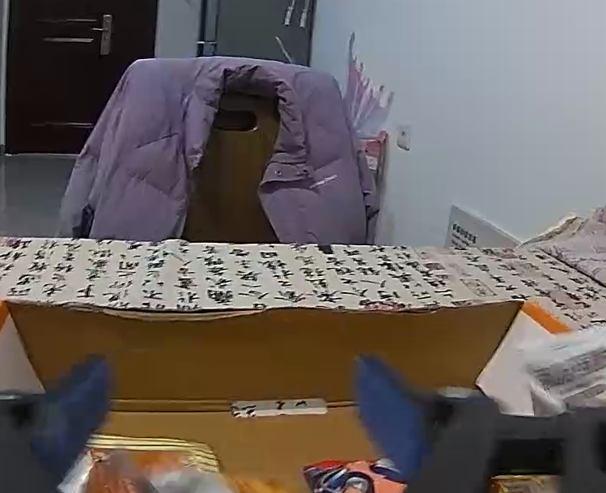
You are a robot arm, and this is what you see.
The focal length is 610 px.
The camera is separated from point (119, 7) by 4.244 metres.
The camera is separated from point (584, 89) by 1.147 metres.
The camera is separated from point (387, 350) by 0.371 metres.
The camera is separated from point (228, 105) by 1.184 metres.
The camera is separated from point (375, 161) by 2.168 metres.
